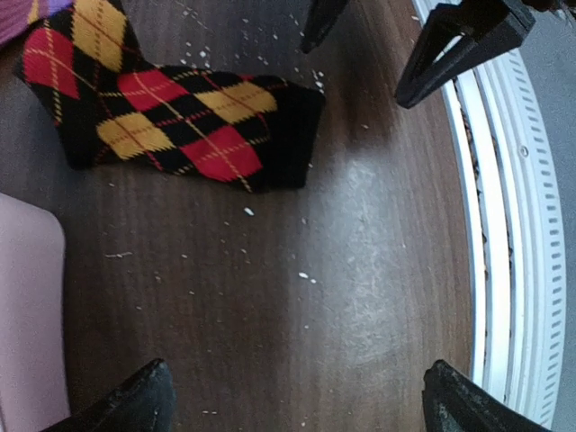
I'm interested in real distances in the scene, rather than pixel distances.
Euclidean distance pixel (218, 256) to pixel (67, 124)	5 in
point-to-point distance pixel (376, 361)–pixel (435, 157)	6 in
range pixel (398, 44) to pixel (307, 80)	4 in
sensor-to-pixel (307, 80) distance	8 in
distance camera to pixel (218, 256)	7 in
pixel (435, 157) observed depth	8 in
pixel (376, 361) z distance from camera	7 in
